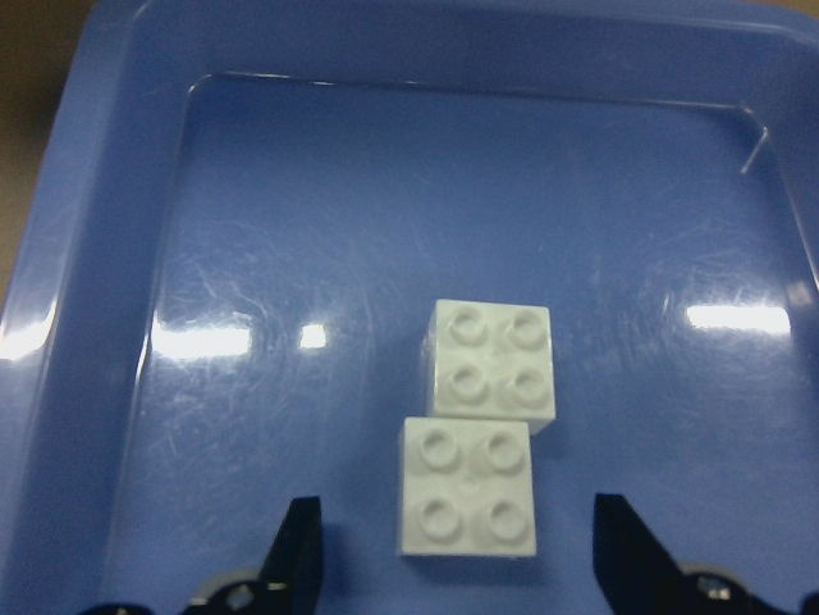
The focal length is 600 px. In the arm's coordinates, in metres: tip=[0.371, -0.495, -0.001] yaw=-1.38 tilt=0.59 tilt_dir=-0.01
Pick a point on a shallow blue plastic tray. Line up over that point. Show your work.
Shallow blue plastic tray: pixel (115, 296)
Going straight down, the gripper lands at: (455, 522)
Gap right in the picture ≈ -0.094 m
Gap up in the picture ≈ 0.057 m
Picture right, in the arm's axes = (cos(yaw), sin(yaw)) = (cos(-1.38), sin(-1.38)) = (0.190, -0.982)
Picture up, in the arm's axes = (-sin(yaw), cos(yaw)) = (0.982, 0.190)
Move = gap right × picture right + gap up × picture up = -0.094 × (0.190, -0.982) + 0.057 × (0.982, 0.190) = (0.038, 0.103) m
Target = tip + move = (0.371, -0.495) + (0.038, 0.103) = (0.409, -0.392) m
Length of the move = √(0.038² + 0.103²) = 0.110 m
Lined up before moving (within 0.02 m)? 0.110 ≥ 0.02, so no
